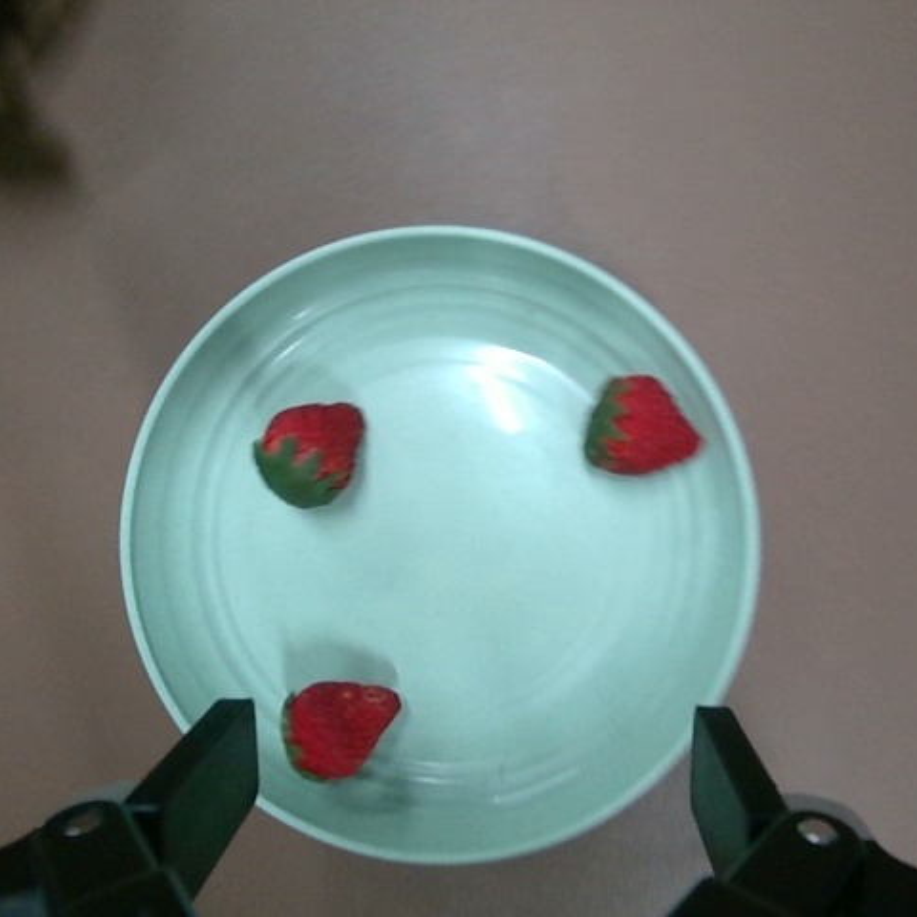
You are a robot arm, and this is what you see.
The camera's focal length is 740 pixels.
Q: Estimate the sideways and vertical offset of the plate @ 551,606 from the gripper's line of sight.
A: Right: 2.0cm, up: 0.8cm.
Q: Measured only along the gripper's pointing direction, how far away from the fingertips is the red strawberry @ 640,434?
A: Approximately 7.0cm.
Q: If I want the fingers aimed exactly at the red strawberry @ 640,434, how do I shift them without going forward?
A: Right: 4.7cm, up: 6.6cm.
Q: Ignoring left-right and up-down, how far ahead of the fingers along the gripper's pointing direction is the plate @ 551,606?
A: Approximately 8.7cm.
